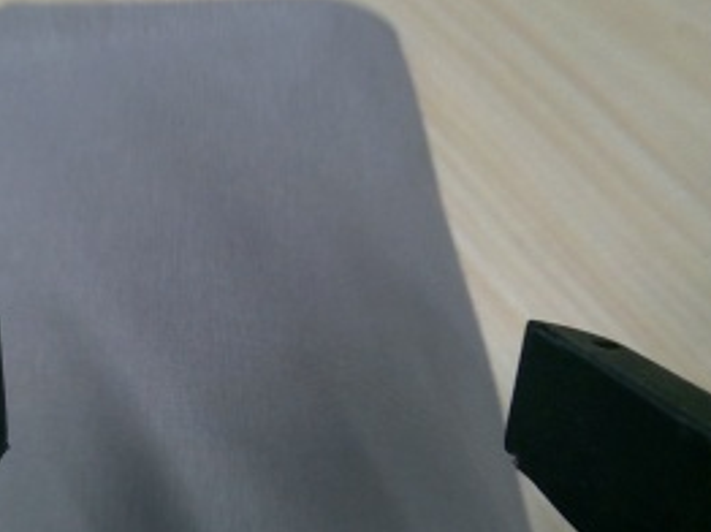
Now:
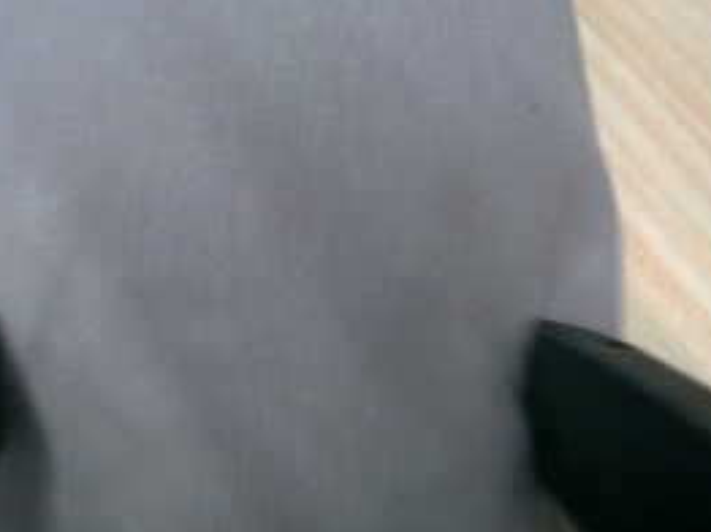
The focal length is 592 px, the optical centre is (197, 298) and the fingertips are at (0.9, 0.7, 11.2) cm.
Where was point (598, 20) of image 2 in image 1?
[443, 127]
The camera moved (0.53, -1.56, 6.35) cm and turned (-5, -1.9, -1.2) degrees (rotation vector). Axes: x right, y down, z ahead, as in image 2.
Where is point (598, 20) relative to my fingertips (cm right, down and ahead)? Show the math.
Match in image 1: (443, 127)
Lens distortion: small
With the camera's turn undone = (443, 127) rotated by (5, 1.9, 1.2) degrees = (478, 72)
Parallax in x = 478 - 598 = -120 px
Pixels from centre = 478 - 197 = 281 px
Depth = (focal length · move right - pixels from centre · move ahead) / parallax = (592 · 0.53 - 281 · 6.35) / (-120) = (313.76 - 1784.35) / (-120) = -1470.59 / (-120) = 12.3 cm
Right of the camera ≈ 8.5 cm
Down from the camera ≈ -5.8 cm
Offset = (right, down, depth) - fingertips = (8.5, -5.8, 12.3) - (0.9, 0.7, 11.2) = (7.6, -6.5, 1.1) cm
Between the fingers? no
